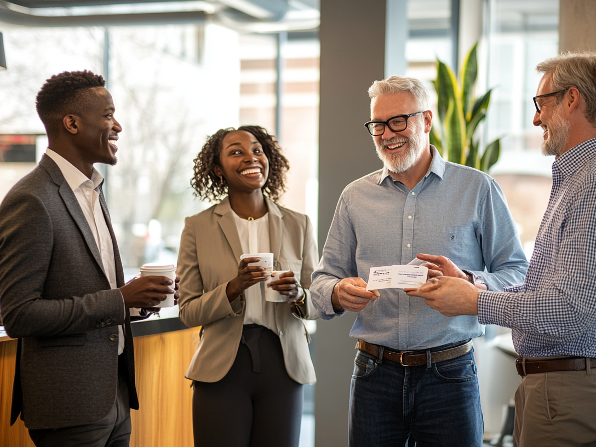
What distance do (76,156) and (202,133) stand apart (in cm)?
672

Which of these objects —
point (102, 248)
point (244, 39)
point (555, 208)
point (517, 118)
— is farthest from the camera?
point (244, 39)

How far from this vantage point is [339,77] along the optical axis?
3.08m

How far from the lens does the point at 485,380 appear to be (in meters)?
4.96

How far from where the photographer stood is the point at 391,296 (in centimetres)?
193

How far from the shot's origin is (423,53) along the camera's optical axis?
6.44m

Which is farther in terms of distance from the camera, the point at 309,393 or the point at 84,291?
the point at 309,393

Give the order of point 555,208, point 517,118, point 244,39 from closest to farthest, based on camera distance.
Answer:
point 555,208, point 517,118, point 244,39

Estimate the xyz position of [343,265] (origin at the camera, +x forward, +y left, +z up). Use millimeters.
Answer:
(2109, -176, -163)

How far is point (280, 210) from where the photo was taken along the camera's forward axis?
8.36ft

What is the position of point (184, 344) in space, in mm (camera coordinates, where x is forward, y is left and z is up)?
(3157, 642, -689)

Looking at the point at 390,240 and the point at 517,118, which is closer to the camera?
the point at 390,240

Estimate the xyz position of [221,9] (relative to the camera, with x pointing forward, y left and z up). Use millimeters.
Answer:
(6367, 882, 2457)

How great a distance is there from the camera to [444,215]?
194 cm

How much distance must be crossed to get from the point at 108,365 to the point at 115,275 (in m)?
0.32

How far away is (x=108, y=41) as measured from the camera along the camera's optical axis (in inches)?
296

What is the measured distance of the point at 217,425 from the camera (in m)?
2.15

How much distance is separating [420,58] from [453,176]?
489cm

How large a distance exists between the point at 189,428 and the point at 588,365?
2.38 meters

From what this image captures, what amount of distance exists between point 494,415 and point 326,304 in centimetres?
366

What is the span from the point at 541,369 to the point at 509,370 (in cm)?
368

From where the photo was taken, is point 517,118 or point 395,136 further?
point 517,118

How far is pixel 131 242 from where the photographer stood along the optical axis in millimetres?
8476
